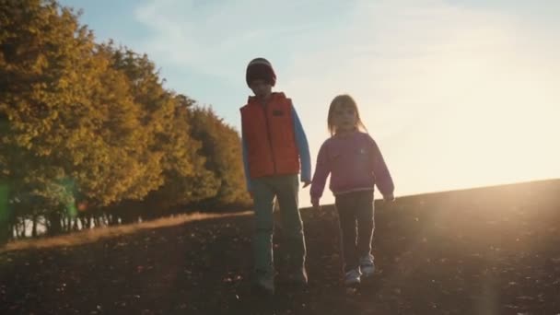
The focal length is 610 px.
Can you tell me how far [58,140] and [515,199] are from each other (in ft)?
61.7

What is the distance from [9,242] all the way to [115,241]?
6.19 meters

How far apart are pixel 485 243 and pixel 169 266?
5.39 m

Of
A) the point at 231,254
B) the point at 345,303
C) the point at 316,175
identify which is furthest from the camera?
the point at 231,254

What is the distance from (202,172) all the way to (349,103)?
41757mm

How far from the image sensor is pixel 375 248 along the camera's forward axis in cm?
1040

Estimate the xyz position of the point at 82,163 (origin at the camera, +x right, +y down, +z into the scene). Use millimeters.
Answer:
(-9310, 282, 28703)

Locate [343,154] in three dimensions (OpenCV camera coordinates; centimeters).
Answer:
(81, -4, 781)

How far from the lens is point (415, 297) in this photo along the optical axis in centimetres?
690

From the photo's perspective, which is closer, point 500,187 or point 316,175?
point 316,175

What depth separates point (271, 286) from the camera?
7.38 meters

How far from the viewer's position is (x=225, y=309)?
683 cm

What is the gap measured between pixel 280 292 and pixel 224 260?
137 inches

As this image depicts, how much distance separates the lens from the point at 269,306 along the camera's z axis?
268 inches

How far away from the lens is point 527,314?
605 centimetres

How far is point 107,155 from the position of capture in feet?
97.5

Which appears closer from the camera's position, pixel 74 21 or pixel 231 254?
pixel 231 254

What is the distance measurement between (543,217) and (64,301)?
30.0ft

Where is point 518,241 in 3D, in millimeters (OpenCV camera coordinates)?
(3933, 1392, 10062)

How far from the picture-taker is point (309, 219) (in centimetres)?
1625

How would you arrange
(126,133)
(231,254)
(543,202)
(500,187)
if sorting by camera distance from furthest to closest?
(126,133) → (500,187) → (543,202) → (231,254)

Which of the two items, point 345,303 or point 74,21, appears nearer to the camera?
point 345,303

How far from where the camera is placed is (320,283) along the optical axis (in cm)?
798
